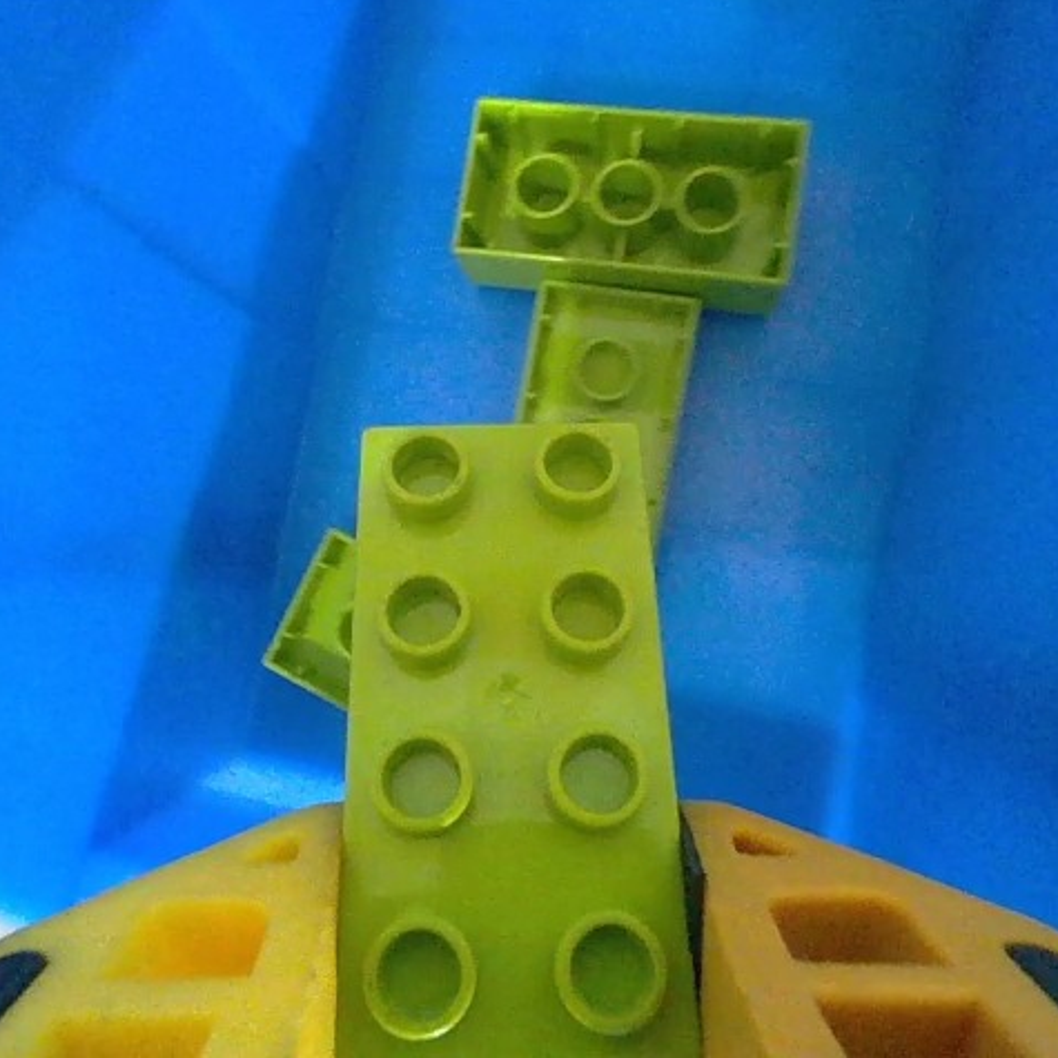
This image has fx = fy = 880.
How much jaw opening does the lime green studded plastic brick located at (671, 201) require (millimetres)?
32 mm
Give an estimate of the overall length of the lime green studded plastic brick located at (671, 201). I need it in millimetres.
65 mm
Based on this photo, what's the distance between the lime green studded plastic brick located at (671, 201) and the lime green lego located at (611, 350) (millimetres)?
31 mm
